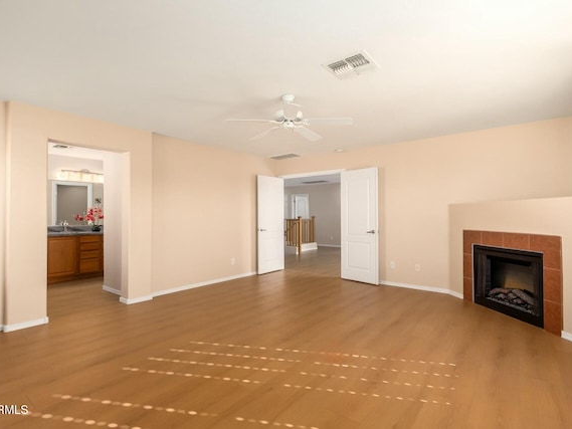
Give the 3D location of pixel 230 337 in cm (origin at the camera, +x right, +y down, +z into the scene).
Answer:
(-57, 125, 312)

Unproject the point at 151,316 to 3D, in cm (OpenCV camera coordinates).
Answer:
(-166, 126, 374)

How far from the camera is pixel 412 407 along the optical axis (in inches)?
79.0

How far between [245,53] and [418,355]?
295 cm

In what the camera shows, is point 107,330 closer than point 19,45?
No

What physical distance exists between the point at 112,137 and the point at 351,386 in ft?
13.5

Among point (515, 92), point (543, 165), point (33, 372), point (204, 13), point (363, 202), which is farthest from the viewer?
point (363, 202)

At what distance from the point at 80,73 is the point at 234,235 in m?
3.83

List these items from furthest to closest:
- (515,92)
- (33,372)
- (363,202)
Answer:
1. (363,202)
2. (515,92)
3. (33,372)

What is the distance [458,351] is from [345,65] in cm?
274

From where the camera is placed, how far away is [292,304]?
425 centimetres

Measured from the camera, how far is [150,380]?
2293 mm

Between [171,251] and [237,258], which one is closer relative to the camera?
[171,251]

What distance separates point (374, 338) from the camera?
313cm

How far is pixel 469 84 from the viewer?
3063 mm

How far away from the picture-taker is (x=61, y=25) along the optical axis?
204cm

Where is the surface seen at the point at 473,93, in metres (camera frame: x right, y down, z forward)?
(1.98, -1.27, 3.29)

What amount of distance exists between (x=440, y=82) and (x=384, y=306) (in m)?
2.78

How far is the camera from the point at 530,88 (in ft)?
10.5

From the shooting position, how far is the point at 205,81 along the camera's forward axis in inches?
114

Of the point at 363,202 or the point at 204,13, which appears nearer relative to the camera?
the point at 204,13

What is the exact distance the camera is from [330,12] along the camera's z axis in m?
1.97

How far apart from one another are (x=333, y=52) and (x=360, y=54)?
0.74 feet
